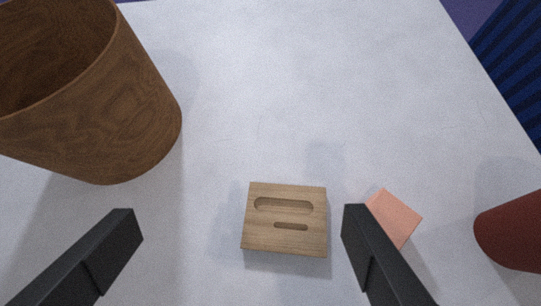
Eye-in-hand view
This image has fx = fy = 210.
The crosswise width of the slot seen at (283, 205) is 15 millimetres.
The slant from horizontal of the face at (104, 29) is 88°.
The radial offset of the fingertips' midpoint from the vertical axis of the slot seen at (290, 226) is 30 millimetres.
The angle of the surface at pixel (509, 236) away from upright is 6°.
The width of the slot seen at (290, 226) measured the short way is 6 millimetres.
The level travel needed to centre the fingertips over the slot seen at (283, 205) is 40 millimetres.
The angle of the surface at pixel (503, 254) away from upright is 6°.
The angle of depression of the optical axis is 63°.
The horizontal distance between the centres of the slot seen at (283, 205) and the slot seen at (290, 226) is 22 millimetres.
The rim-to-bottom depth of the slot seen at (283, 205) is 5 millimetres.
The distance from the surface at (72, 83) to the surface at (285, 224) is 213 millimetres.
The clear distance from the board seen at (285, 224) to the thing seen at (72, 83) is 119 millimetres.
